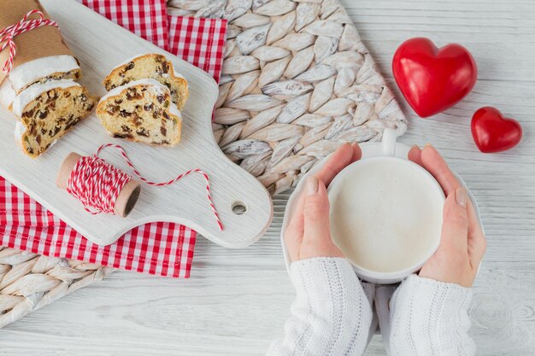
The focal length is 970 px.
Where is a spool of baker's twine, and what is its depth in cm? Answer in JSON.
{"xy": [111, 183], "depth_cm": 86.5}
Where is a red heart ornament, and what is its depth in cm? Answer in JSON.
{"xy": [433, 74], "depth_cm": 90.1}
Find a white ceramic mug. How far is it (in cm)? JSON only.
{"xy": [393, 218], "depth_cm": 84.6}
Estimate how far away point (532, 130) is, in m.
0.933
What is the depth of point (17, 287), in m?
0.910
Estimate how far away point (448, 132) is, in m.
0.936
